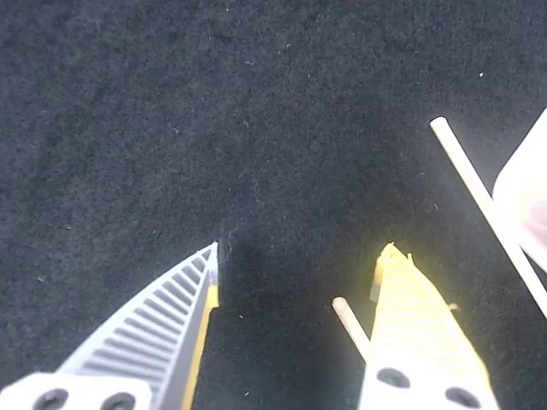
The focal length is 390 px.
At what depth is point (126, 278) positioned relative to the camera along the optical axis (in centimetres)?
14.0

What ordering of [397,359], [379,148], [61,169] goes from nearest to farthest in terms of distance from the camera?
1. [397,359]
2. [61,169]
3. [379,148]

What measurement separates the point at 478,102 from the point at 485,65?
1.7 centimetres

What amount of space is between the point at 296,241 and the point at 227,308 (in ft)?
0.121

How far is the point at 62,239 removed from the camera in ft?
0.441

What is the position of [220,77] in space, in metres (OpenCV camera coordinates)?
(-0.016, -0.046, 0.146)

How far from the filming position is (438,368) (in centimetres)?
7.7

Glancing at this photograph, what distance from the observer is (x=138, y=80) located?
14.0cm

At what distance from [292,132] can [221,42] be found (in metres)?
0.043

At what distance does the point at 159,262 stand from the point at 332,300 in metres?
0.069

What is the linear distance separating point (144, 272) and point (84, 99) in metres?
0.064

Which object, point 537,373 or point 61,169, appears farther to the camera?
point 537,373

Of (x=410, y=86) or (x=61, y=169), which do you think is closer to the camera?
(x=61, y=169)

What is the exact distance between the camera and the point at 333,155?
15.6cm

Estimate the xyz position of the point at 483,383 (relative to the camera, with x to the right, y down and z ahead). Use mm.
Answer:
(42, 35, 74)

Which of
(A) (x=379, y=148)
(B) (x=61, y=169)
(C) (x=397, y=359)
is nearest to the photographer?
(C) (x=397, y=359)

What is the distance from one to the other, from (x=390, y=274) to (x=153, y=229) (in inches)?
3.25

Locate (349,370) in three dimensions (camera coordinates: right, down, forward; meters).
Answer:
(0.035, 0.069, 0.159)

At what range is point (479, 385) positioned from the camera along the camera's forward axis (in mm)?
73

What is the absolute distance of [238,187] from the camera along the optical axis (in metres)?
0.148

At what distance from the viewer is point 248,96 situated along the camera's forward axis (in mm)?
149

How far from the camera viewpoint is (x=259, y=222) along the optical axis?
15.0 cm
